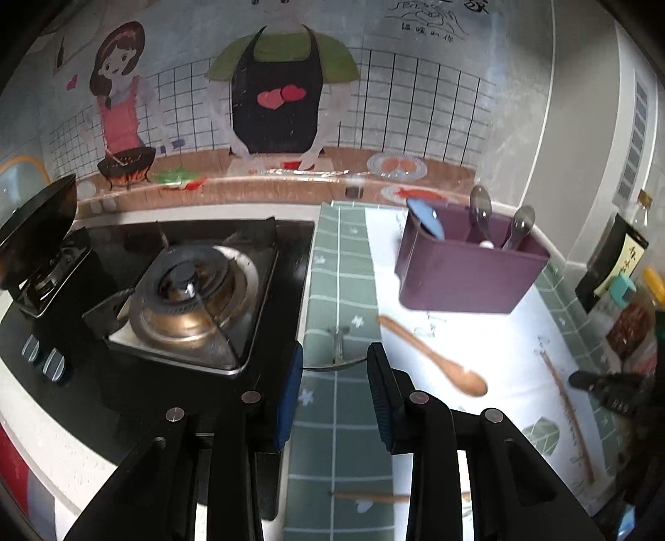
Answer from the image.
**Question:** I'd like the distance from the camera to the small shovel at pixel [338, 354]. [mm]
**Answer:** The camera is 247 mm from the small shovel at pixel [338, 354].

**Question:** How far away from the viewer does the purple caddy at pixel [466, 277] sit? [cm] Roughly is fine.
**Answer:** The purple caddy at pixel [466, 277] sits about 26 cm away.

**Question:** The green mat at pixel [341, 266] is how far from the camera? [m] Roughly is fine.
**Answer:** Around 0.35 m.

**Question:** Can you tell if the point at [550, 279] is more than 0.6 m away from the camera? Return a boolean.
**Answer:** false

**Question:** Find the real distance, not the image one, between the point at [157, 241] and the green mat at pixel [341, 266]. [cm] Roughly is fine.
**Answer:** About 33 cm apart.

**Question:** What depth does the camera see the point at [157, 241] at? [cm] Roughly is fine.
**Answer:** It's roughly 37 cm from the lens.

